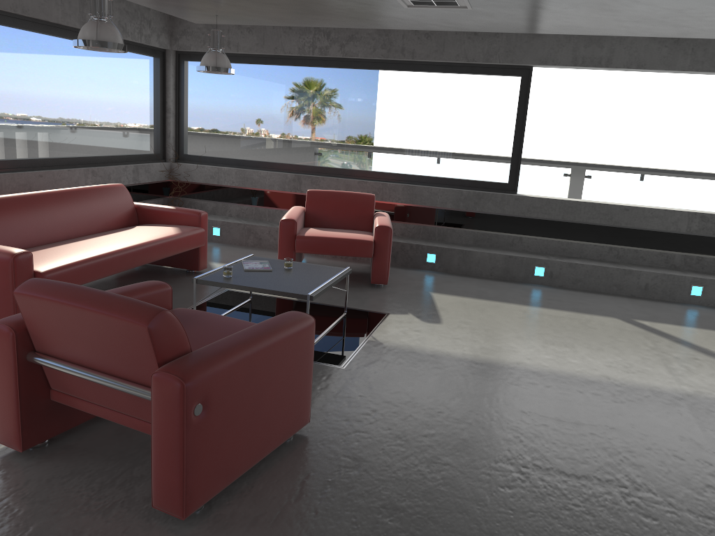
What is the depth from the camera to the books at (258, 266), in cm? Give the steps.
Opposite edges: (242, 265), (270, 265)
True size across the view ≈ 24.2 cm
Apparent size = 270 - 242 = 28 px
Focal length ≈ 620 px
Depth = focal length * true size / apparent size = 620 * 24.2 / 28 = 535.9 cm
